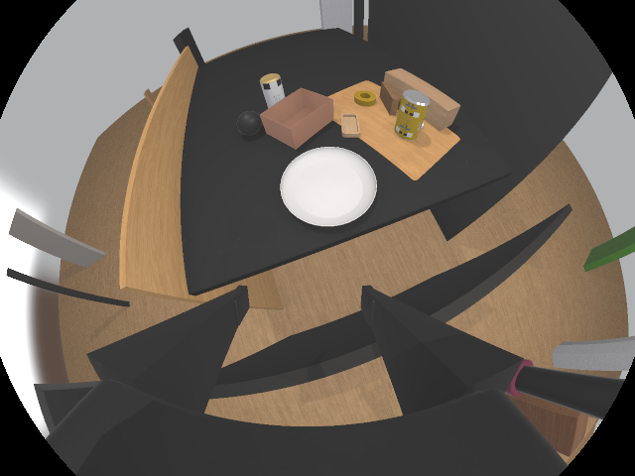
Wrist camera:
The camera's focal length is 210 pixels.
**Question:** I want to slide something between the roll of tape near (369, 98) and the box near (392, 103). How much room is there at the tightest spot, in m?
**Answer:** 0.020

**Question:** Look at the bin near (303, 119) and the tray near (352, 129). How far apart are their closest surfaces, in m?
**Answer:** 0.018

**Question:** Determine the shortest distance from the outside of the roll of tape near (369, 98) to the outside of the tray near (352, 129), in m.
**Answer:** 0.065

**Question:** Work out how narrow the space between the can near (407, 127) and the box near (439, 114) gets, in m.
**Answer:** 0.069

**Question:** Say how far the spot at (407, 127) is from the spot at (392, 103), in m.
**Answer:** 0.104

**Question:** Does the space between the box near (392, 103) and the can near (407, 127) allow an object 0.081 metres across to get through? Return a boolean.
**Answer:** false

